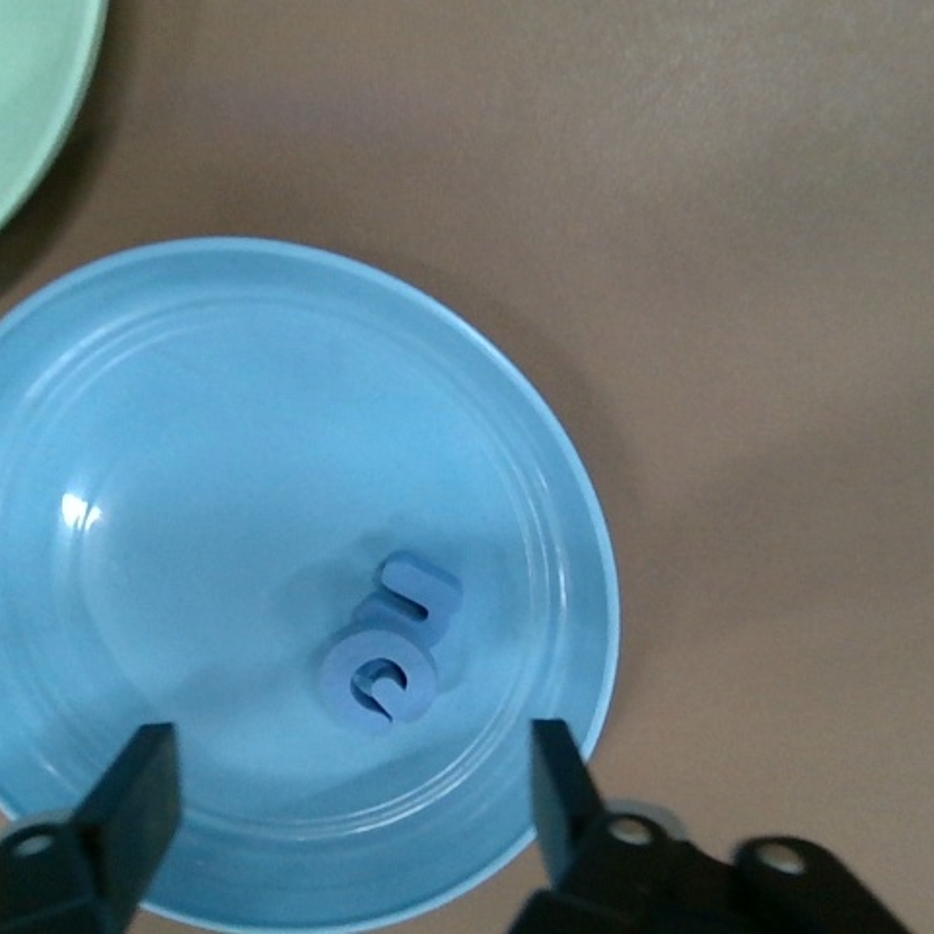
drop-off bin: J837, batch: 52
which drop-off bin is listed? the drop-off bin is J837.
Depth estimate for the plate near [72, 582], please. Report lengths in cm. 22.8 centimeters
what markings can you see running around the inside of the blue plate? faint circular ridges near the rim
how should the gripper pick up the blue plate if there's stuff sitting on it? grip the rim, keep it level
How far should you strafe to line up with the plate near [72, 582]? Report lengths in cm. left by 9.0 centimeters
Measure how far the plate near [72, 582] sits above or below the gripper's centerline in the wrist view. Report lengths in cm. up by 1.8 centimeters
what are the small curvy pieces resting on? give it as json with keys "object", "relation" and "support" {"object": "small curvy pieces", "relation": "on", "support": "blue plate"}
